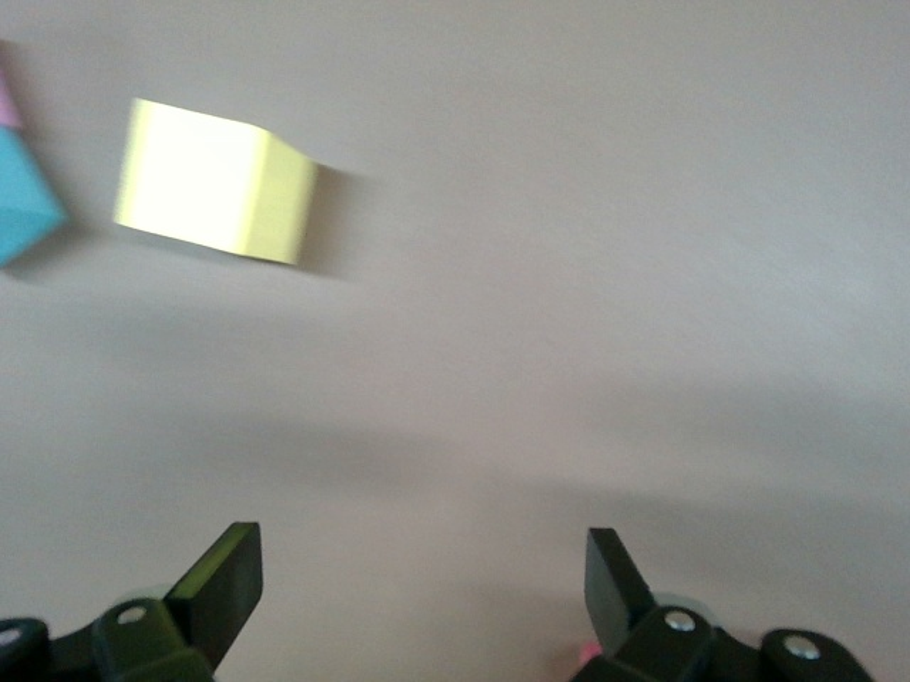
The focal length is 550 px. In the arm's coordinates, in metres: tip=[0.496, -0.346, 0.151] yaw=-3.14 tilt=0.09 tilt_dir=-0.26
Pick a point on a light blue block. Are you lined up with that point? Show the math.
Light blue block: pixel (33, 213)
Going straight down, the gripper lands at: (465, 436)
Gap right in the image ≈ -0.242 m
Gap up in the image ≈ 0.132 m
Image right, in the arm's axes = (cos(yaw), sin(yaw)) = (cos(-3.14), sin(-3.14)) = (-1.000, -0.002)
Image up, in the arm's axes = (-sin(yaw), cos(yaw)) = (0.002, -1.000)
Move = gap right × image right + gap up × image up = -0.242 × (-1.000, -0.002) + 0.132 × (0.002, -1.000) = (0.242, -0.132) m
Target = tip + move = (0.496, -0.346) + (0.242, -0.132) = (0.738, -0.478) m
Distance to move = √(0.242² + (-0.132)²) = 0.276 m
Lined up (within 0.02 m)? 0.276 ≥ 0.02, so no
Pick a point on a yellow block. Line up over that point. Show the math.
Yellow block: pixel (209, 181)
Going straight down, the gripper lands at: (465, 436)
Gap right in the image ≈ -0.112 m
Gap up in the image ≈ 0.135 m
Image right, in the arm's axes = (cos(yaw), sin(yaw)) = (cos(-3.14), sin(-3.14)) = (-1.000, -0.002)
Image up, in the arm's axes = (-sin(yaw), cos(yaw)) = (0.002, -1.000)
Move = gap right × image right + gap up × image up = -0.112 × (-1.000, -0.002) + 0.135 × (0.002, -1.000) = (0.112, -0.135) m
Target = tip + move = (0.496, -0.346) + (0.112, -0.135) = (0.608, -0.481) m
Distance to move = √(0.112² + (-0.135)²) = 0.175 m
Already lined up (within 0.02 m)? 0.175 ≥ 0.02, so no
